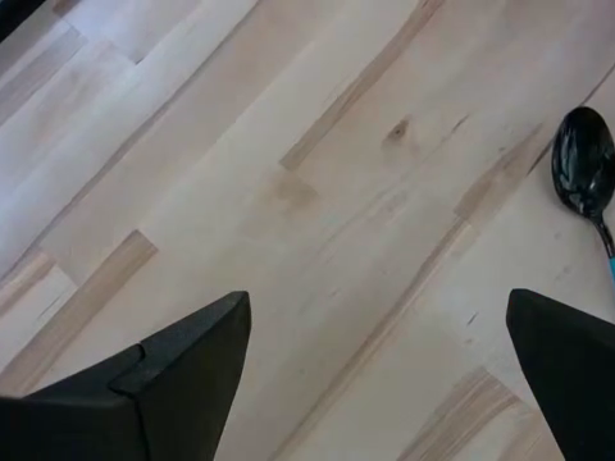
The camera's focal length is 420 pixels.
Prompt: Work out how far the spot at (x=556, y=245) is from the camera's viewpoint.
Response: around 24.7 cm

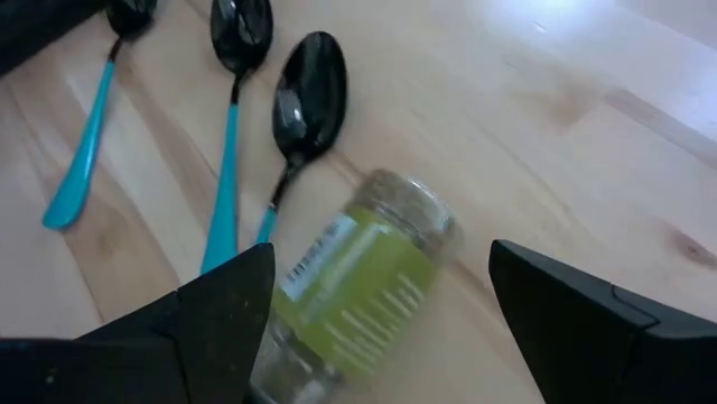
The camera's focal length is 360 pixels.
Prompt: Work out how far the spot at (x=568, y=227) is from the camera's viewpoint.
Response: around 15.3 cm

